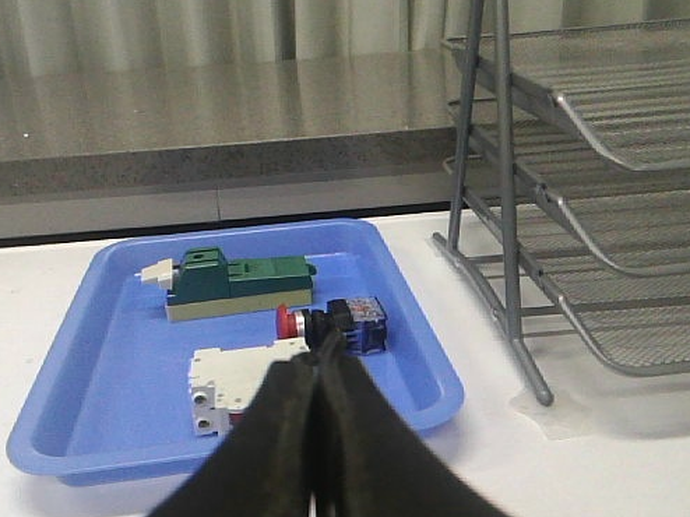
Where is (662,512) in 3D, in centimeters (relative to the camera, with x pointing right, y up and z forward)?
(15.8, -12.7, 35.6)

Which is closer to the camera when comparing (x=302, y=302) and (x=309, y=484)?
(x=309, y=484)

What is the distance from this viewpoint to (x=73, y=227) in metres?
0.724

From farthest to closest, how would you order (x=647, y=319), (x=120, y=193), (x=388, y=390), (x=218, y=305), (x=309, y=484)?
(x=120, y=193) > (x=218, y=305) > (x=647, y=319) > (x=388, y=390) > (x=309, y=484)

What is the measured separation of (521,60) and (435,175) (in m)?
0.161

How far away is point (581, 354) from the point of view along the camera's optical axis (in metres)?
0.488

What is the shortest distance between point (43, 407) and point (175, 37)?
922 millimetres

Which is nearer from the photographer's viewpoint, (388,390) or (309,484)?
(309,484)

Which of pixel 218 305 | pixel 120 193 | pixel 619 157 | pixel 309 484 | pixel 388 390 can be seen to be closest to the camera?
pixel 309 484

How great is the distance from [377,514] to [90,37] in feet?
4.151

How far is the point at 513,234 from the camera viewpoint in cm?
46.8

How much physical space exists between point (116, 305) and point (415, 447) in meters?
0.529

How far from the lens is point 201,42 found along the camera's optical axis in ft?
3.877

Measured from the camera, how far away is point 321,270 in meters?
0.626

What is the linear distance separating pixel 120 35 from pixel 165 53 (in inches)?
3.31

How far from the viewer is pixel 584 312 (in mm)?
517

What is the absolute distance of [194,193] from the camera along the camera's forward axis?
2.370 feet

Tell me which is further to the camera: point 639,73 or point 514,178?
point 639,73

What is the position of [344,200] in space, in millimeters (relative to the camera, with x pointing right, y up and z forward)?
(-1, 63, 746)

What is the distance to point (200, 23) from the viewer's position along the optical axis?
1.168 m

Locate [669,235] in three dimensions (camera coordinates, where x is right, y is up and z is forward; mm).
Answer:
(294, 21, 640)

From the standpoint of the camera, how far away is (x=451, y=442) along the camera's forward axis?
0.410m

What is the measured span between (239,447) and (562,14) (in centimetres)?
131.1
